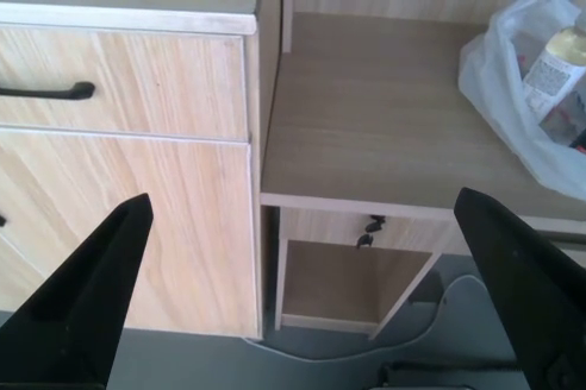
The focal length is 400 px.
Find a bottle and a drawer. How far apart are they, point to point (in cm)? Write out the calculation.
Bottle: at (577, 45), depth ≈ 48.5 cm
Drawer: at (166, 77), depth ≈ 36.5 cm
Gap in the image plane ≈ 48.8 cm
Depth gap = 48.5 - 36.5 = 12.0 cm
Distance = √(gap in the image plane² + depth gap²) = √(48.8² + 12.0²) = 50.3 cm
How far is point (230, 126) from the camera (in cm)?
40.9
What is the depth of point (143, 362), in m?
1.072
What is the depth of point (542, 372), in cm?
9.0
